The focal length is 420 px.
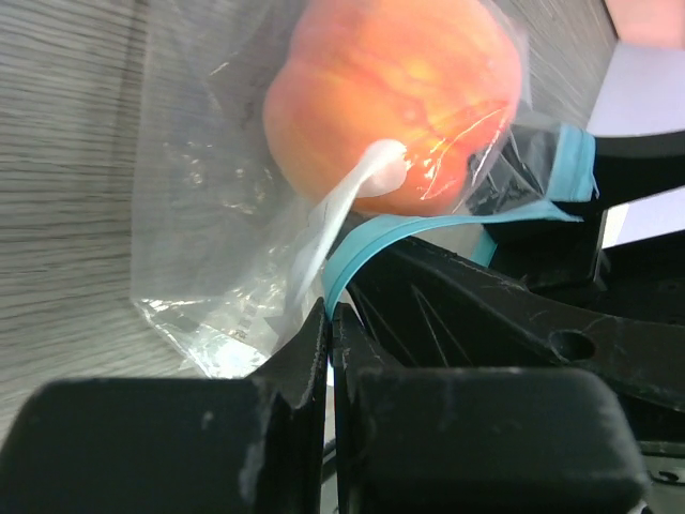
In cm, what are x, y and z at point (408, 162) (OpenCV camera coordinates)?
(2.0, -3.0, 13.0)

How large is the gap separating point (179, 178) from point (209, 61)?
0.123 ft

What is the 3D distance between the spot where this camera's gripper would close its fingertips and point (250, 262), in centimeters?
4.5

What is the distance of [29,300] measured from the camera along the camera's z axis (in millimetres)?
113

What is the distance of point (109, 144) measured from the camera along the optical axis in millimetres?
116

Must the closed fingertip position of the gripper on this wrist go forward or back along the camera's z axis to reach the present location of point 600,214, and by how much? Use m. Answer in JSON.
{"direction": "forward", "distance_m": 0.024}

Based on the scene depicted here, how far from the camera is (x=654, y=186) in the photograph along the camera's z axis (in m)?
0.16

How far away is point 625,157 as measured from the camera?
0.15 metres

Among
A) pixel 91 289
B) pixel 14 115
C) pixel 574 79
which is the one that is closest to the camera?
pixel 14 115

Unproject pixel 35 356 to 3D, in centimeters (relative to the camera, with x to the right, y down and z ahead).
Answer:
(-8.8, 2.8, 11.9)

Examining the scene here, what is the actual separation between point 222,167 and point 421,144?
0.07m

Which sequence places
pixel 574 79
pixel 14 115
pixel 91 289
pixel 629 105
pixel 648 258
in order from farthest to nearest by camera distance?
pixel 629 105, pixel 574 79, pixel 648 258, pixel 91 289, pixel 14 115

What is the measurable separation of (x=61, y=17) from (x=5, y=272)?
6.4 centimetres

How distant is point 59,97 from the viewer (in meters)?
0.10

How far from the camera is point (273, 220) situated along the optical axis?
0.17 metres

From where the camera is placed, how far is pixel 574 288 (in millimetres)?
155

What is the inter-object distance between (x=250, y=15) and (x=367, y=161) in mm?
63

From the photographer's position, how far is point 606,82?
0.60m

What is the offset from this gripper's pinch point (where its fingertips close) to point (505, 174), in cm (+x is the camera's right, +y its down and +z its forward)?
(6.6, -5.1, 1.3)

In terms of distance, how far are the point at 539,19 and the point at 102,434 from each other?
1.304 ft

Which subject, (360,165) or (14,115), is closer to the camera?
(14,115)

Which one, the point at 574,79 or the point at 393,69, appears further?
the point at 574,79

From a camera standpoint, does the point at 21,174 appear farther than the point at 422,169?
No

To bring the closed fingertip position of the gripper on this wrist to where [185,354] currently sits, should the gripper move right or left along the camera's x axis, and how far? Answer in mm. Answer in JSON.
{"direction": "left", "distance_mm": 58}

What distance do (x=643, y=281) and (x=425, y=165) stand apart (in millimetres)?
90

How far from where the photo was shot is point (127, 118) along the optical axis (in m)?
0.12

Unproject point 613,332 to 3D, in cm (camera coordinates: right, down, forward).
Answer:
(6.5, 1.8, 10.0)
